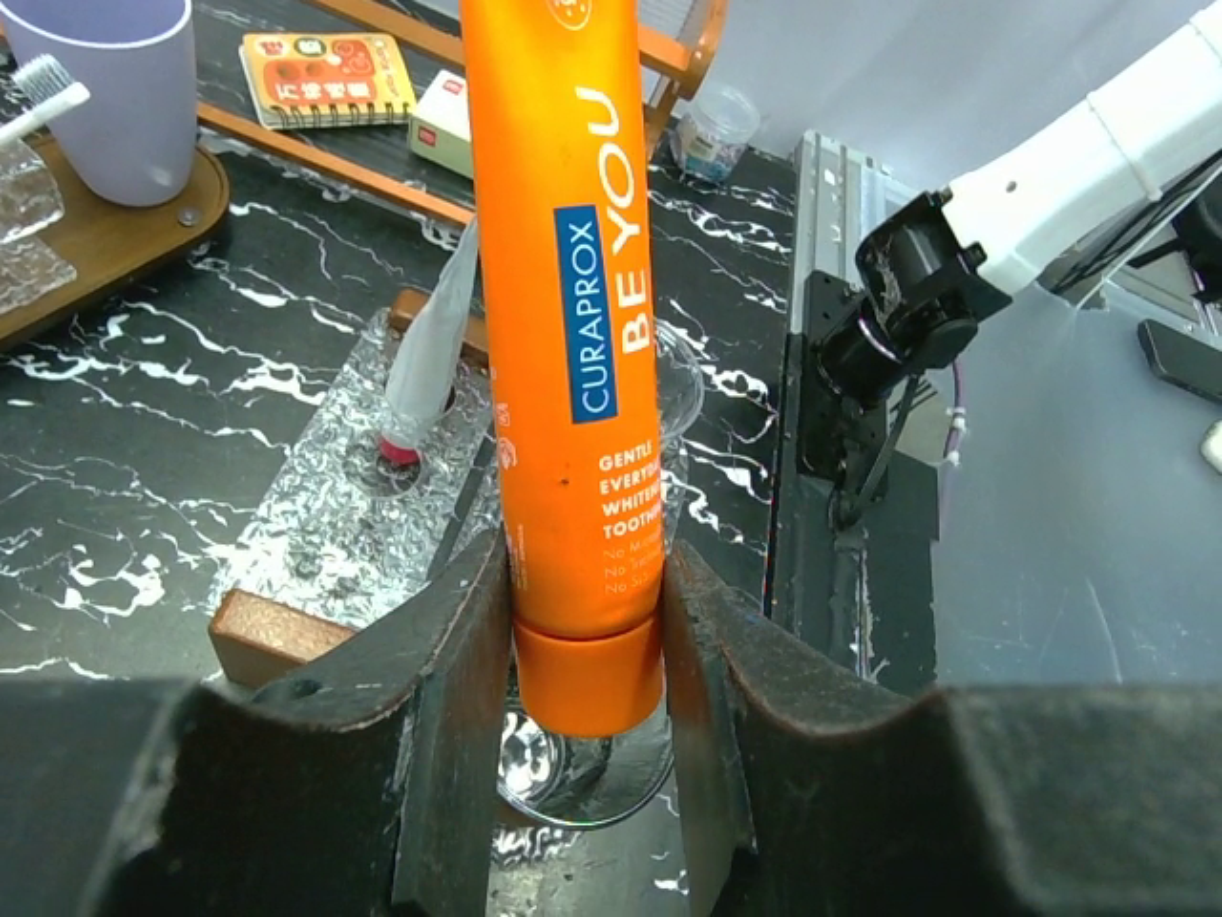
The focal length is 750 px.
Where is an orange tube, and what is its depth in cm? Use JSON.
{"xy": [554, 71], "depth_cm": 10.4}
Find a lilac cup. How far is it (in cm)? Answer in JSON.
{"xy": [128, 142], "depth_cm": 36.5}
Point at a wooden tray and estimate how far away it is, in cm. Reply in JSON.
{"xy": [111, 243], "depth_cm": 39.2}
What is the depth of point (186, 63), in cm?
35.7
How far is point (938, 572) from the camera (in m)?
0.509
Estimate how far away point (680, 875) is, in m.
0.361
